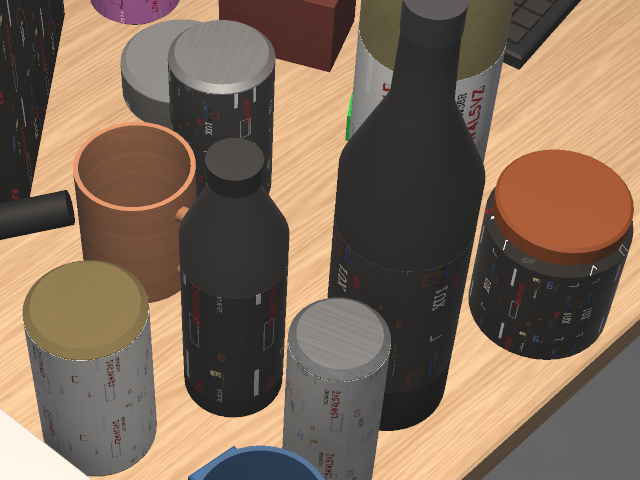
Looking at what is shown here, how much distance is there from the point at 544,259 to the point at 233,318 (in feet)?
0.599

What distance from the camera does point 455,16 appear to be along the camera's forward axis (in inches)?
26.33

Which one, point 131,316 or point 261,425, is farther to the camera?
point 261,425

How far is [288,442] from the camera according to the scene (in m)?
0.815

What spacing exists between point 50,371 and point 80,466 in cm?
8.7

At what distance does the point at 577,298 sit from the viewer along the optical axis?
86.8 cm

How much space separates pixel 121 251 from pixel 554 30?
405 mm

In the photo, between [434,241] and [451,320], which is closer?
[434,241]

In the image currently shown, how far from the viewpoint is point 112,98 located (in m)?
1.051

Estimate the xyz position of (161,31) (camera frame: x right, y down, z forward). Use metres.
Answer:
(-0.112, -0.147, 1.047)

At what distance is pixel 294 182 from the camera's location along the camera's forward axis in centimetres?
100.7

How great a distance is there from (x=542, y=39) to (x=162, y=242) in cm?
36.4

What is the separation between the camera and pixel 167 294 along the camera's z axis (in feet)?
3.067

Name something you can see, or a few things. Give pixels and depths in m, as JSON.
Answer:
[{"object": "jar", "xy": [550, 254], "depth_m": 0.844}, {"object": "can", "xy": [92, 365], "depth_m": 0.765}]

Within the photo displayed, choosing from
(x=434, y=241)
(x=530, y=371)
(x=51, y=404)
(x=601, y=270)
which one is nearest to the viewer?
(x=434, y=241)

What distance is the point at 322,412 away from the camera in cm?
76.8

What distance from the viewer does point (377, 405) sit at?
2.567 ft

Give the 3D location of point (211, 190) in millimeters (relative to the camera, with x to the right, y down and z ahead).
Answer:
(-56, -26, 765)
